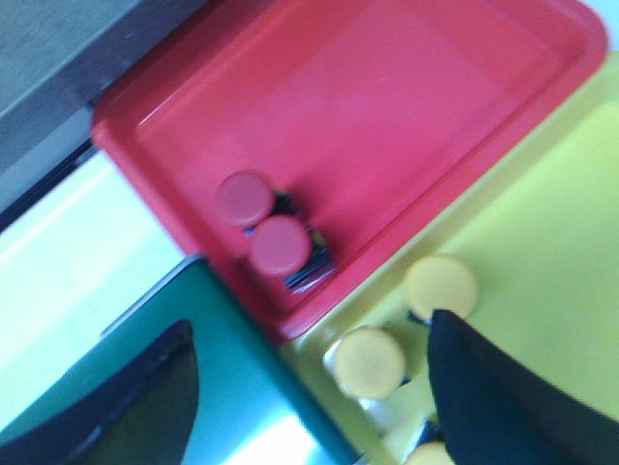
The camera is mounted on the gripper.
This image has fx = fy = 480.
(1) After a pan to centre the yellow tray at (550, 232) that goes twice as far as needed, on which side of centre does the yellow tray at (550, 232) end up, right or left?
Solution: left
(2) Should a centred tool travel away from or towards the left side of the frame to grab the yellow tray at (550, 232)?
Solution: away from
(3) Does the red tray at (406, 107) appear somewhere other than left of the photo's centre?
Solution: yes
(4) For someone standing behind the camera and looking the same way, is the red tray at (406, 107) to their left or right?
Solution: right
